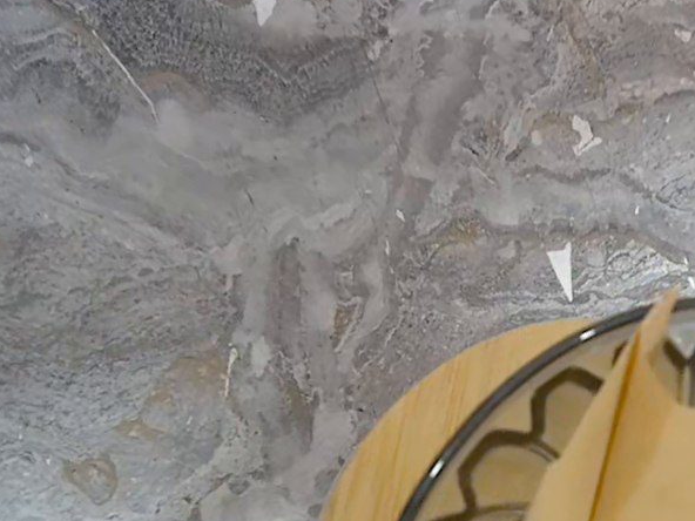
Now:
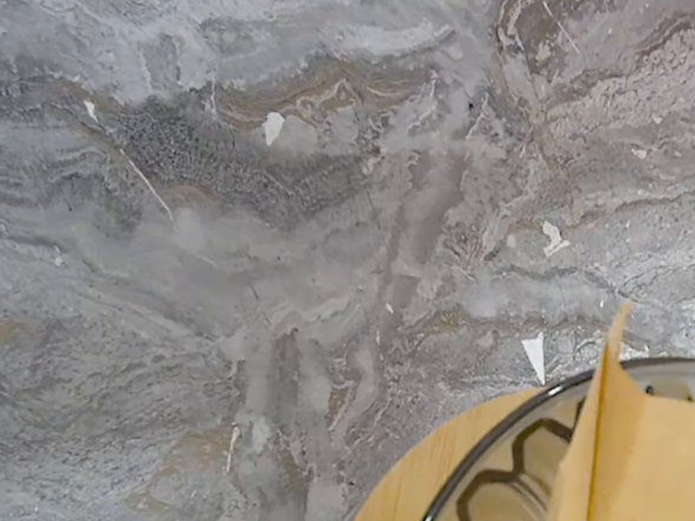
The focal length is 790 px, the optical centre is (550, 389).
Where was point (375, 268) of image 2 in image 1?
[383, 169]
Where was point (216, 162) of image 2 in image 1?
[202, 46]
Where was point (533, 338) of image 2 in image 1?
[560, 249]
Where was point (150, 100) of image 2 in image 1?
out of view
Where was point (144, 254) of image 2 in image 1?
[125, 152]
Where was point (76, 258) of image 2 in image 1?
[49, 158]
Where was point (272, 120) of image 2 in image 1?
out of view
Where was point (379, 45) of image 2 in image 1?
out of view
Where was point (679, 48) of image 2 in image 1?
out of view
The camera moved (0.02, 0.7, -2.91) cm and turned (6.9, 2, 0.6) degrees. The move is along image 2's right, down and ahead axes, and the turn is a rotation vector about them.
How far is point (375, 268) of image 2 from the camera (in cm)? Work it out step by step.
In image 1: (383, 169)
Lens distortion: small, but non-square pixels can throw off triangulation
Depth by eye ≈ 31.1 cm
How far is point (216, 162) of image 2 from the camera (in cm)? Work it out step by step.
In image 1: (202, 46)
Lens distortion: small, but non-square pixels can throw off triangulation
Depth by eye ≈ 29.8 cm
